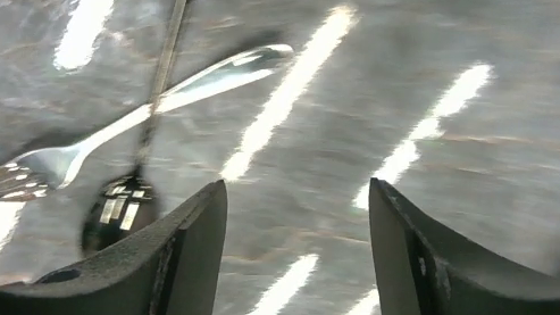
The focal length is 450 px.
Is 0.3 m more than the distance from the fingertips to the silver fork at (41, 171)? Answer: Yes
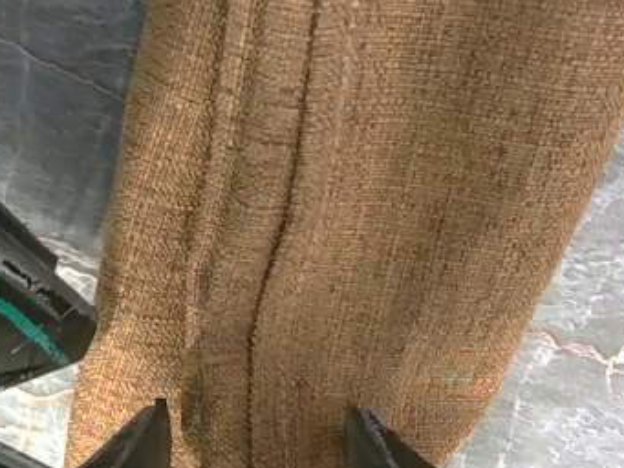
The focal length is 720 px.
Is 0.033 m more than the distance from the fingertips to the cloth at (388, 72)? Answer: No
